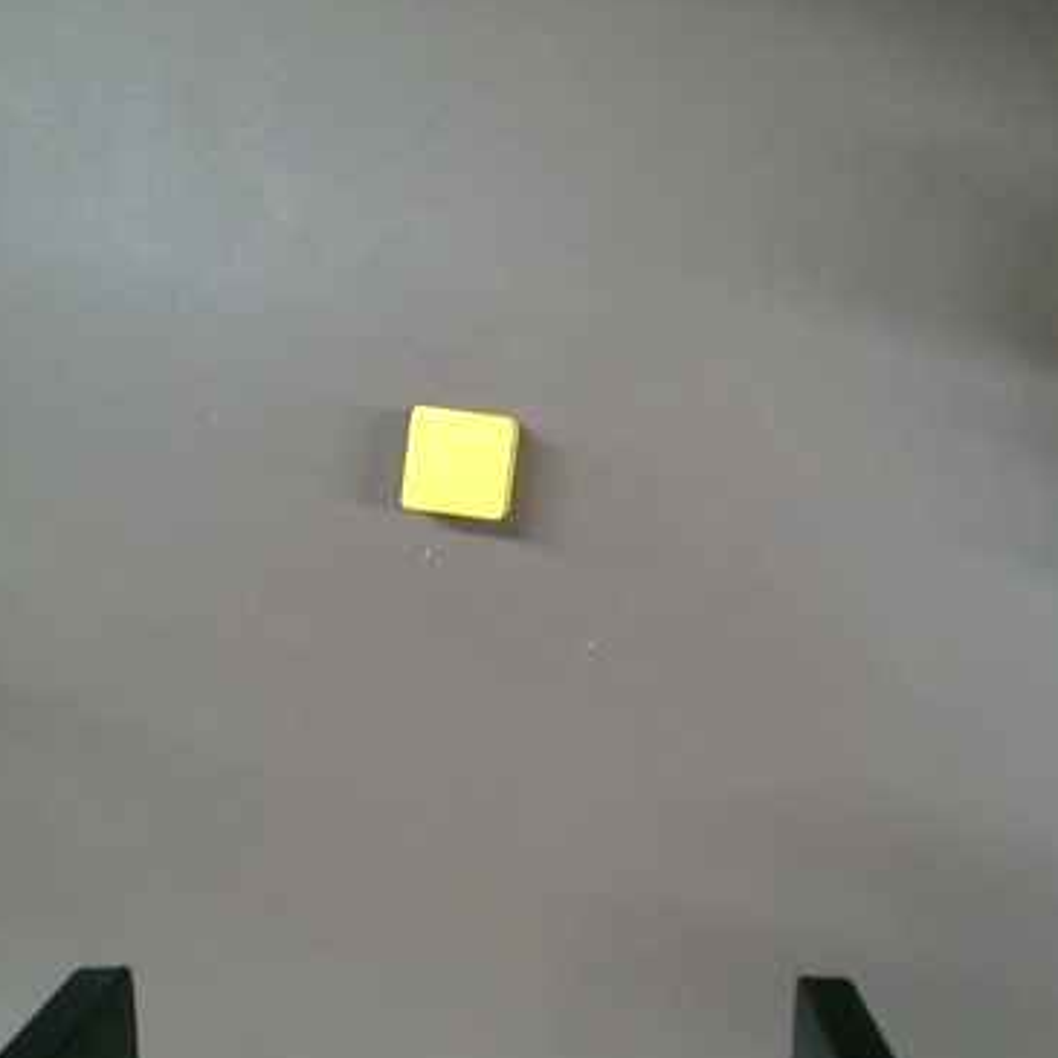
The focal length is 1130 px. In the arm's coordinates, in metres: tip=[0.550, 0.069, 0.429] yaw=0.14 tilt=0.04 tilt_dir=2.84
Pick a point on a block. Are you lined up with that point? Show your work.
Block: at (459, 459)
Spot straight below the gripper: (554, 628)
Offset right in the image: about -0.043 m
Offset up in the image: about 0.088 m
Image right, in the arm's axes = (cos(yaw), sin(yaw)) = (cos(0.14), sin(0.14)) = (0.990, 0.140)
Image up, in the arm's axes = (-sin(yaw), cos(yaw)) = (-0.140, 0.990)
Move = offset right * image right + offset up * image up = -0.043 * (0.990, 0.140) + 0.088 * (-0.140, 0.990) = (-0.055, 0.081) m
New position = tip + move = (0.550, 0.069) + (-0.055, 0.081) = (0.495, 0.150) m
Distance to move = sqrt((-0.055)^2 + 0.081^2) = 0.098 m
Lined up (within 0.02 m)? 0.098 >= 0.02, so no
